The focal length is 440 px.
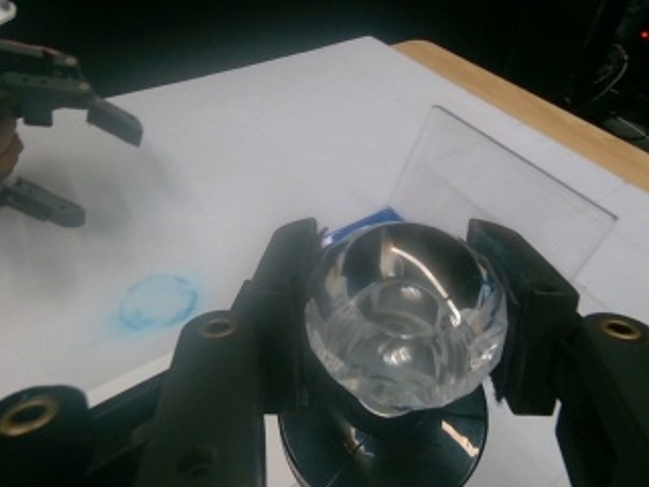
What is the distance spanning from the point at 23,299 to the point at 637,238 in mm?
444

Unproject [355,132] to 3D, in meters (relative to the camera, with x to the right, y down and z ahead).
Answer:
(0.032, -0.110, 0.437)

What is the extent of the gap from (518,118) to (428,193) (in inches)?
9.87

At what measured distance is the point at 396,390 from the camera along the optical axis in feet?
0.247

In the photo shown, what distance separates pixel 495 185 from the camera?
267 millimetres

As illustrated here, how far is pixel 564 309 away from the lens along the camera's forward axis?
7.3 centimetres

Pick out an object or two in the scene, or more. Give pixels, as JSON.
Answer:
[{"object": "clear faceted knob", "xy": [404, 313]}]

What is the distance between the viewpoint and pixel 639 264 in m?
0.307

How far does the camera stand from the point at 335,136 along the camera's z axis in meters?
0.432

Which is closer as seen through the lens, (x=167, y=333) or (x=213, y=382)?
(x=213, y=382)

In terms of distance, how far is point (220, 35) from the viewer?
40.08 inches

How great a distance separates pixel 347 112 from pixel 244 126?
0.108 meters

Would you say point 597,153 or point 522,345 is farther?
point 597,153

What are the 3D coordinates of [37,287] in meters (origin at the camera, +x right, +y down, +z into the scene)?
(-0.191, 0.029, 0.306)

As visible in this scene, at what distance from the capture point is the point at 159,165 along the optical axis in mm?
401

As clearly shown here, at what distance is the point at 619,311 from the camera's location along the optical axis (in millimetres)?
278

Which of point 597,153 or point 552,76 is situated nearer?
point 597,153

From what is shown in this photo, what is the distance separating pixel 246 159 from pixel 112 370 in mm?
215
